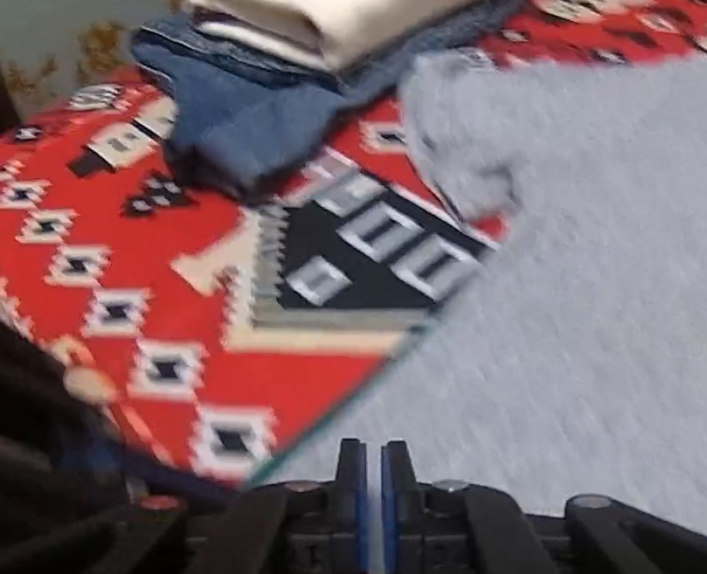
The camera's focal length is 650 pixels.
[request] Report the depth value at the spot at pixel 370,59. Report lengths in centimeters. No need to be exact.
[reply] 36cm
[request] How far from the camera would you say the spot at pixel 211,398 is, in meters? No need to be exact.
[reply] 0.24m
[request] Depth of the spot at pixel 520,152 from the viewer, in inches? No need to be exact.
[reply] 12in
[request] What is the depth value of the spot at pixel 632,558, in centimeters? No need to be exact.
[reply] 7cm
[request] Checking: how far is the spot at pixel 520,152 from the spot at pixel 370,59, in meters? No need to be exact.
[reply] 0.11m
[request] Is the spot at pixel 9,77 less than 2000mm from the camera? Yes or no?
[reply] Yes
